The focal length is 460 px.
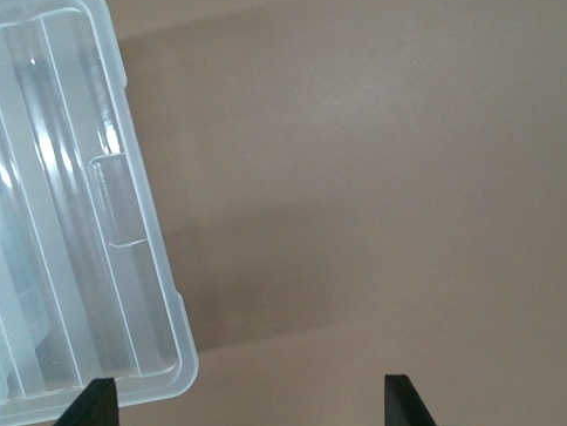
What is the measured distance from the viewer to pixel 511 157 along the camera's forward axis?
572 millimetres

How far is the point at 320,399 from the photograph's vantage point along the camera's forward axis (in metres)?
0.622

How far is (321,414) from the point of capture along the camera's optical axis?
625mm

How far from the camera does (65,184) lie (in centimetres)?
54.1

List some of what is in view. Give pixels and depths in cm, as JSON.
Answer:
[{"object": "ribbed translucent lid", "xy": [20, 205], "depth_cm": 55.1}]

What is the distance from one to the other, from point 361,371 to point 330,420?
0.276 ft

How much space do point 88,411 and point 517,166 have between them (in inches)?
22.83

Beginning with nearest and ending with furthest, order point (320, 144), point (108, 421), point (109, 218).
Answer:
point (108, 421) → point (109, 218) → point (320, 144)

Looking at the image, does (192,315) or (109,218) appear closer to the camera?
(109,218)

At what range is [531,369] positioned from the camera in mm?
609

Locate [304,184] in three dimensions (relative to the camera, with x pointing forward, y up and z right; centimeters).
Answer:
(58.5, 3.6, 2.6)

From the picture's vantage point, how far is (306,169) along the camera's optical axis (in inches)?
22.92

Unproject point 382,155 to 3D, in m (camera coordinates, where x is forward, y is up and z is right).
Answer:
(0.577, 0.073, 0.125)

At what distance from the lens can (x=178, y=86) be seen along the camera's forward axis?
22.56 inches

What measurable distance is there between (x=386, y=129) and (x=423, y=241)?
15.2 cm

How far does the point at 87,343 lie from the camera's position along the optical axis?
0.571 m

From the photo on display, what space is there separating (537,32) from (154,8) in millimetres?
470

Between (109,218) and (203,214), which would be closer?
(109,218)
